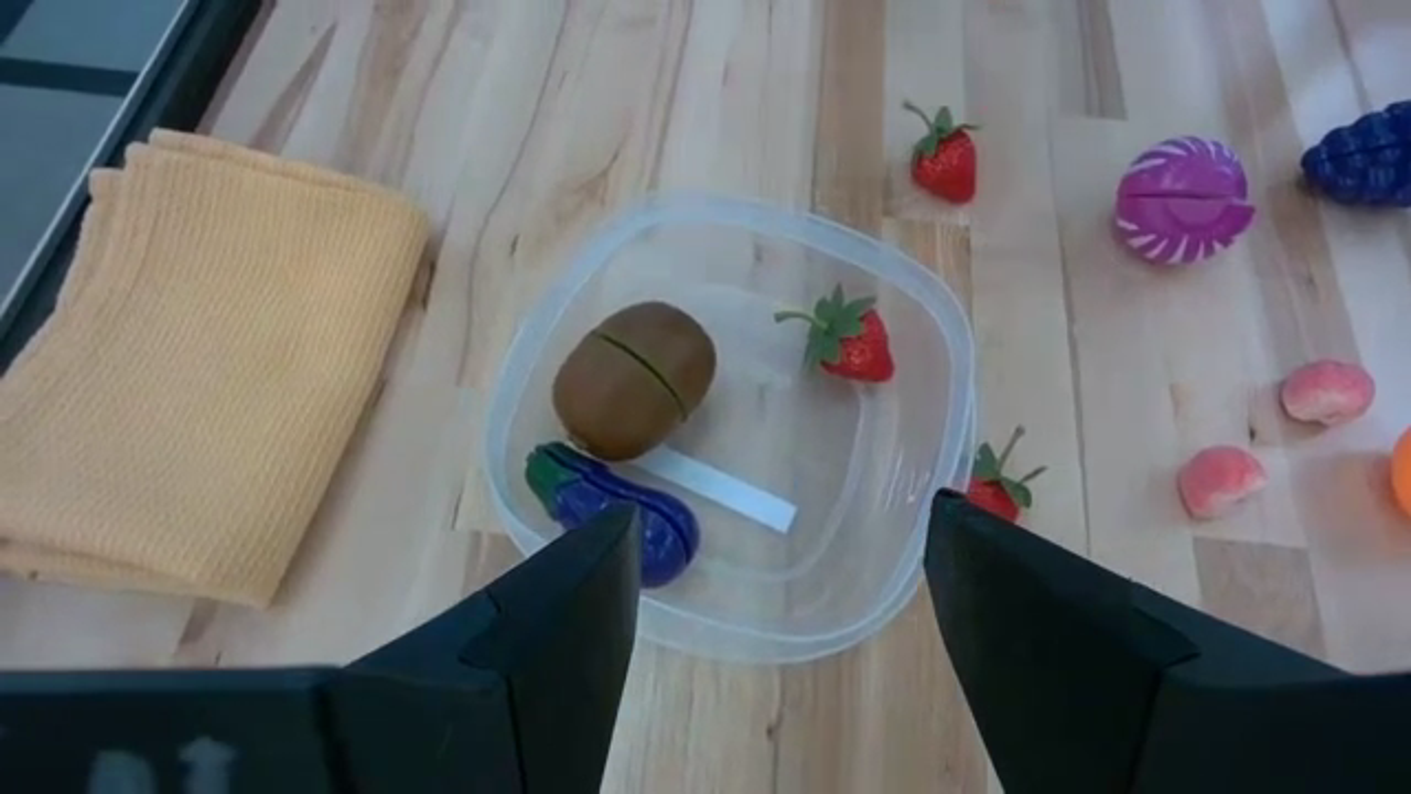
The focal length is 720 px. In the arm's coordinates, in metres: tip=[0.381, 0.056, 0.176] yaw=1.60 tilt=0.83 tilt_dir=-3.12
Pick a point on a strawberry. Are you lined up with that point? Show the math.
Strawberry: pixel (849, 342)
Spot straight below the gripper: (740, 659)
Gap right in the picture ≈ 0.047 m
Gap up in the picture ≈ 0.124 m
Picture right, in the arm's axes = (cos(yaw), sin(yaw)) = (cos(1.60), sin(1.60)) = (-0.029, 1.000)
Picture up, in the arm's axes = (-sin(yaw), cos(yaw)) = (-1.000, -0.029)
Move = gap right × picture right + gap up × picture up = 0.047 × (-0.029, 1.000) + 0.124 × (-1.000, -0.029) = (-0.125, 0.043) m
New position = tip + move = (0.381, 0.056) + (-0.125, 0.043) = (0.256, 0.099) m
Distance to move = √((-0.125)² + 0.043²) = 0.132 m
Lined up (within 0.02 m)? 0.132 ≥ 0.02, so no
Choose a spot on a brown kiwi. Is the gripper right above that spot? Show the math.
Brown kiwi: pixel (633, 380)
Spot straight below the gripper: (740, 659)
Gap right in the picture ≈ -0.037 m
Gap up in the picture ≈ 0.095 m
Picture right, in the arm's axes = (cos(yaw), sin(yaw)) = (cos(1.60), sin(1.60)) = (-0.029, 1.000)
Picture up, in the arm's axes = (-sin(yaw), cos(yaw)) = (-1.000, -0.029)
Move = gap right × picture right + gap up × picture up = -0.037 × (-0.029, 1.000) + 0.095 × (-1.000, -0.029) = (-0.094, -0.040) m
New position = tip + move = (0.381, 0.056) + (-0.094, -0.040) = (0.287, 0.016) m
Distance to move = √((-0.094)² + (-0.040)²) = 0.102 m
Lined up (within 0.02 m)? 0.102 ≥ 0.02, so no
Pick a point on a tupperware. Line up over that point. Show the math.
Tupperware: pixel (728, 420)
Spot straight below the gripper: (740, 659)
Gap right in the picture ≈ -0.002 m
Gap up in the picture ≈ 0.102 m
Picture right, in the arm's axes = (cos(yaw), sin(yaw)) = (cos(1.60), sin(1.60)) = (-0.029, 1.000)
Picture up, in the arm's axes = (-sin(yaw), cos(yaw)) = (-1.000, -0.029)
Move = gap right × picture right + gap up × picture up = -0.002 × (-0.029, 1.000) + 0.102 × (-1.000, -0.029) = (-0.102, -0.005) m
New position = tip + move = (0.381, 0.056) + (-0.102, -0.005) = (0.279, 0.051) m
Distance to move = √((-0.102)² + (-0.005)²) = 0.102 m
Lined up before moving (within 0.02 m)? 0.102 ≥ 0.02, so no
